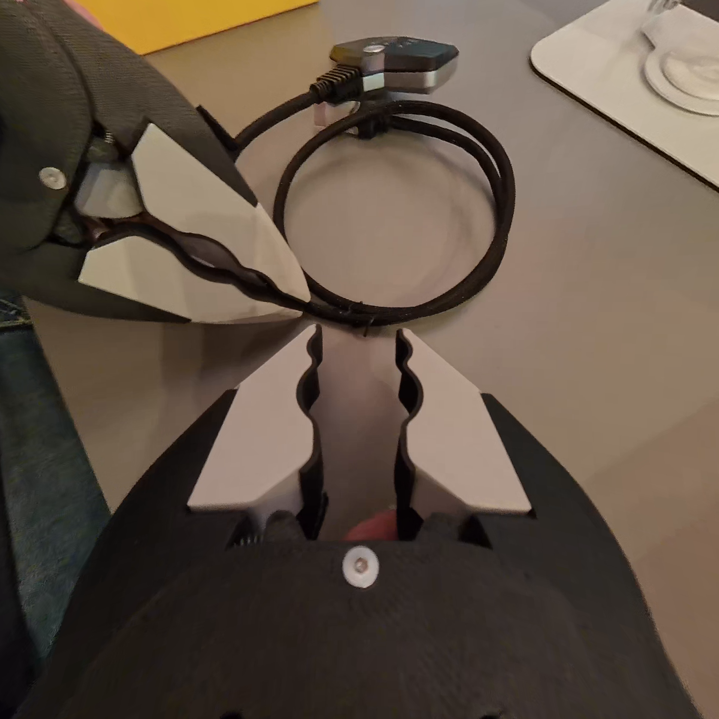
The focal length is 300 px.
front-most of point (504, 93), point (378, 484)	point (378, 484)
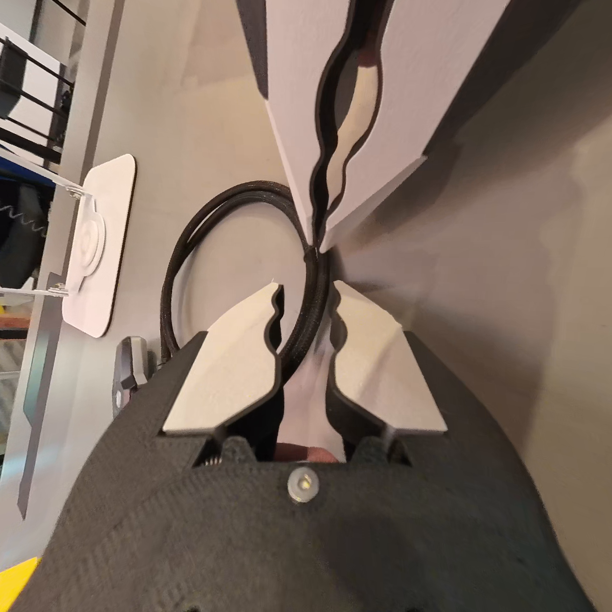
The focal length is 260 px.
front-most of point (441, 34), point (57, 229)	point (441, 34)
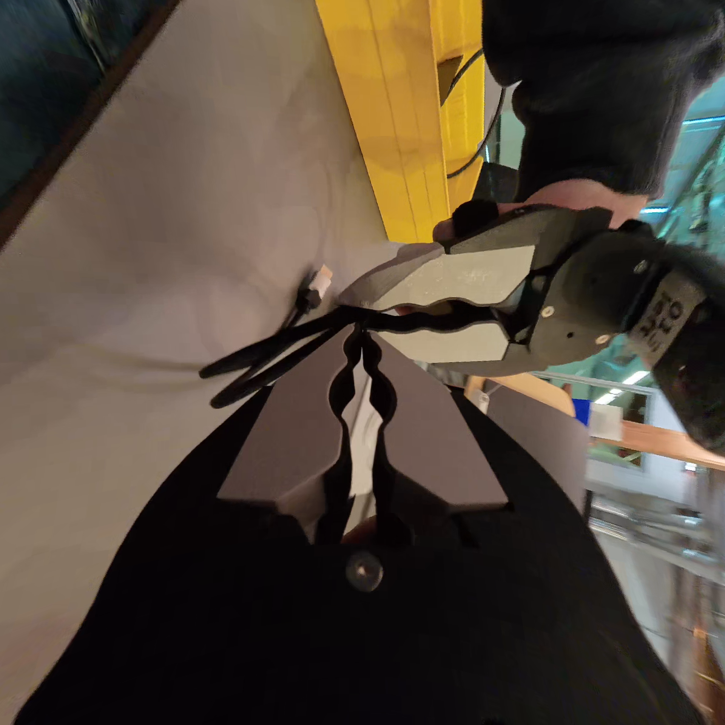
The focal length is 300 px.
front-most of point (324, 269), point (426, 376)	point (426, 376)
